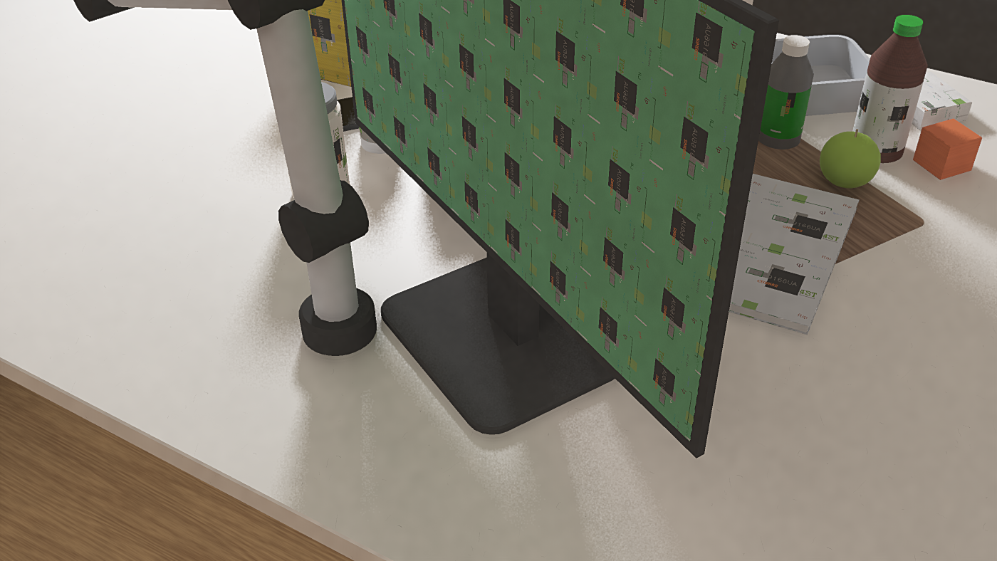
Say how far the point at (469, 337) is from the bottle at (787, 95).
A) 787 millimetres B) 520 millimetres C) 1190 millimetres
B)

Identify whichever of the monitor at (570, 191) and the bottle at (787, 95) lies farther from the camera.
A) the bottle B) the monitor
A)

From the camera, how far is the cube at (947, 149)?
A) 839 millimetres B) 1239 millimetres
B)

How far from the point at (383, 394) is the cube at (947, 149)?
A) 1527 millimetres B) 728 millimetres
B)

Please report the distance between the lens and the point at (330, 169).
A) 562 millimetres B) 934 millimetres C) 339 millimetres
B)

